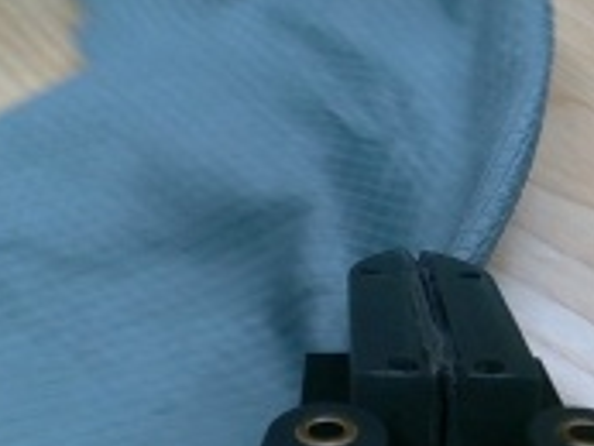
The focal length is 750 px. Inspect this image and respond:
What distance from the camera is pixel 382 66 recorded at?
0.516 ft

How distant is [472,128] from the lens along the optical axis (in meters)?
0.141

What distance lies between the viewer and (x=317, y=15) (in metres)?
0.170

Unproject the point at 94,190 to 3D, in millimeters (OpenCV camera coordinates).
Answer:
(-39, -6, 150)

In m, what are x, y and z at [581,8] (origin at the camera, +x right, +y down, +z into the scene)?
(0.067, -0.050, 0.176)

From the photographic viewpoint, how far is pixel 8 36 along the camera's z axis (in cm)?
18.7

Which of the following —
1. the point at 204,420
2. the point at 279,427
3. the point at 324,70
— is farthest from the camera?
the point at 324,70

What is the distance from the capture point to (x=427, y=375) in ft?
0.249

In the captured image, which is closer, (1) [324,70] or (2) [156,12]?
(1) [324,70]

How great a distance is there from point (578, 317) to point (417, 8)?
76 mm

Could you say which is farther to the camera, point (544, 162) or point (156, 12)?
point (156, 12)

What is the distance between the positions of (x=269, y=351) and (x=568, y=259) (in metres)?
0.061

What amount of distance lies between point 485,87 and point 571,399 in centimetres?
6.1

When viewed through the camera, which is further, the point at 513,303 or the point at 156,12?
the point at 156,12

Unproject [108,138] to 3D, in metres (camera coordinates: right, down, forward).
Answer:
(-0.039, -0.017, 0.160)

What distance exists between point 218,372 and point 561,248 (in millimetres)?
69

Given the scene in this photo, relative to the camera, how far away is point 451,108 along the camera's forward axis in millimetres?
146

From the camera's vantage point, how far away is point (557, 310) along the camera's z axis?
0.133 meters

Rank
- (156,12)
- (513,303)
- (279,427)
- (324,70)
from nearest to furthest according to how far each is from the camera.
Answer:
(279,427)
(513,303)
(324,70)
(156,12)

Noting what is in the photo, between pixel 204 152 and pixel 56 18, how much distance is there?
66 mm

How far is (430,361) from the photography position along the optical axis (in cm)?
7.9

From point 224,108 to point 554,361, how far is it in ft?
0.275

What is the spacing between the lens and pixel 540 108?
0.138 metres
